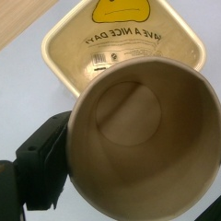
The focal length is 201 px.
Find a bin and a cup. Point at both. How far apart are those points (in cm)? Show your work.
Bin: pixel (69, 51), depth ≈ 30.0 cm
Cup: pixel (145, 138), depth ≈ 15.8 cm
Gap in the image plane ≈ 15.0 cm
Depth gap = 30.0 - 15.8 = 14.2 cm
Distance = sqrt(gap in the image plane^2 + depth gap^2) = sqrt(15.0^2 + 14.2^2) = 20.7 cm
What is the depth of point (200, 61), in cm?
24.3
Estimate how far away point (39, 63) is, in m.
0.368
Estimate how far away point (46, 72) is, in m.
0.370
